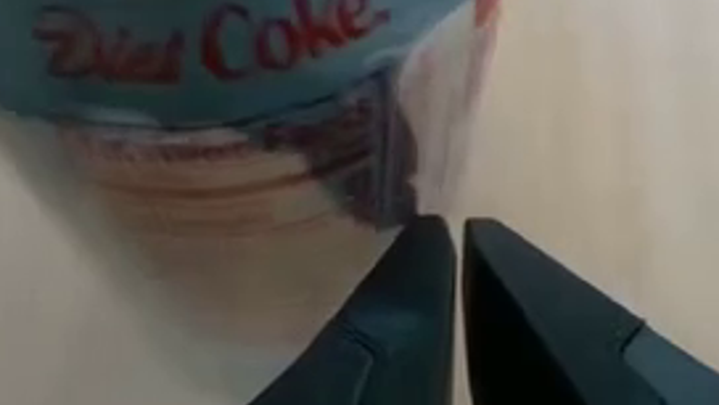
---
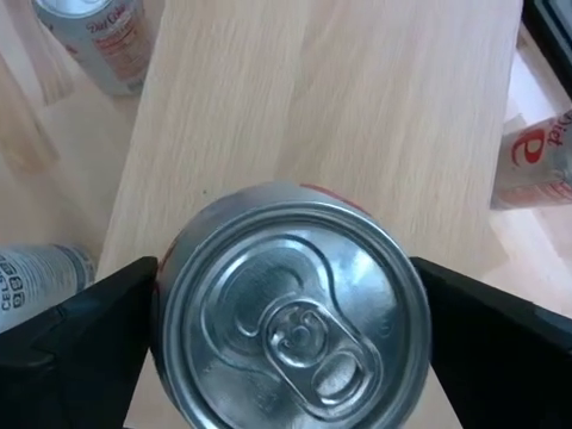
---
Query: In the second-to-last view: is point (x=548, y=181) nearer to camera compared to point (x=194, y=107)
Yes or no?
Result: no
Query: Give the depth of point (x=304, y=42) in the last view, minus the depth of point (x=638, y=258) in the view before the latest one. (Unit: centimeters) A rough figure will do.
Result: 3
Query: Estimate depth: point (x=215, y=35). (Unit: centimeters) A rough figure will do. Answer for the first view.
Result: 9
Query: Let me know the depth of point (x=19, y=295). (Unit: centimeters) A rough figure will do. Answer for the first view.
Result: 33
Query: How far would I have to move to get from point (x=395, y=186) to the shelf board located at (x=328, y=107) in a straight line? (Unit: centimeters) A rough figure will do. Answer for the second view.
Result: 6
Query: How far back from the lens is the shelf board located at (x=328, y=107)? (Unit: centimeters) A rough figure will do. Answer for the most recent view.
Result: 21
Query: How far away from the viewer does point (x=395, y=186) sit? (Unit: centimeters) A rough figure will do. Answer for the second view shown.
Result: 21
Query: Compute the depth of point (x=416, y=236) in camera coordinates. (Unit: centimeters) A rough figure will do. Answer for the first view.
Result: 10
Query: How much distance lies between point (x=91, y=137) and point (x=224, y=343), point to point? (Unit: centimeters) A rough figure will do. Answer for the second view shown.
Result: 31
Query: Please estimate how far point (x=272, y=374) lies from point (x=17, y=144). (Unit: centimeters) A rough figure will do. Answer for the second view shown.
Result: 34
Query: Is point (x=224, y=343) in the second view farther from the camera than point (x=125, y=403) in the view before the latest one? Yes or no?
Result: no
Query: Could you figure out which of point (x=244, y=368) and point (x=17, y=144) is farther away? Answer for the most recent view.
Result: point (x=17, y=144)
